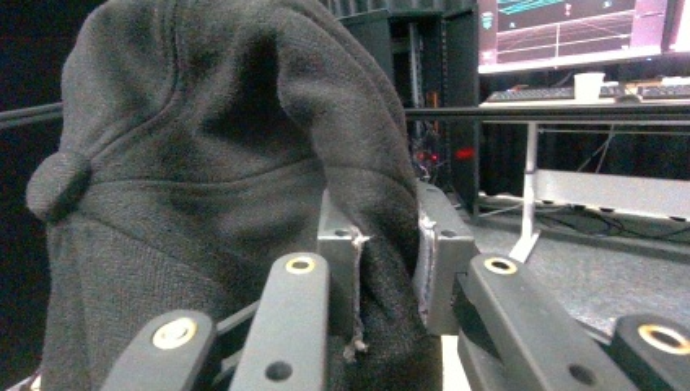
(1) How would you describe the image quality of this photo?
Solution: The photo is somewhat grainy and low in resolution, with dark areas that lack detail.
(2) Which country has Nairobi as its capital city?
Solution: Kenya
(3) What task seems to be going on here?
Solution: The gripper seems to be grasping and holding up a dark fabric item.
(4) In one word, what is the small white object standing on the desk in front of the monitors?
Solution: Cup
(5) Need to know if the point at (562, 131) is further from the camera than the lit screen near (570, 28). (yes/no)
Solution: Yes.
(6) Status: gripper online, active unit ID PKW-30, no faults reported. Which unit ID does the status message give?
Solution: PKW-30
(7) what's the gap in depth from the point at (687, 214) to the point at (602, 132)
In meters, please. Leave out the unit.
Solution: 0.27
